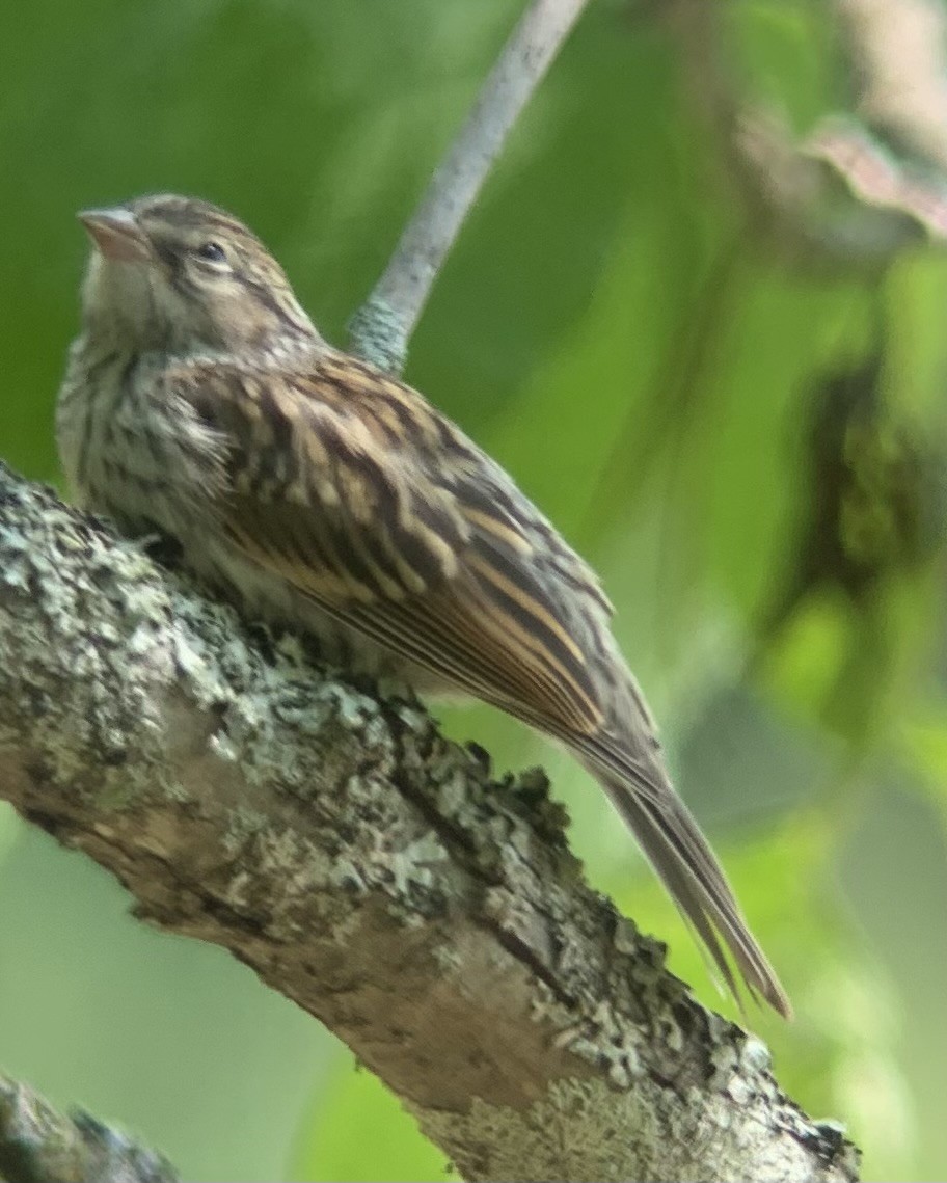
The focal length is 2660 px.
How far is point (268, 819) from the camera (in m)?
0.256
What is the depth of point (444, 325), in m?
0.326
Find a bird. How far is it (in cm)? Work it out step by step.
Location: (357, 519)
Endpoints: (79, 218), (788, 1004)
Apparent size = √((788 − 79)² + (1004 − 218)²) = 1059 px
Physical size ≈ 12.6 cm
Distance = focal length × physical size / apparent size = 2660 × 12.6 / 1059 = 31.6 cm
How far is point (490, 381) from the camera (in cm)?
32.3
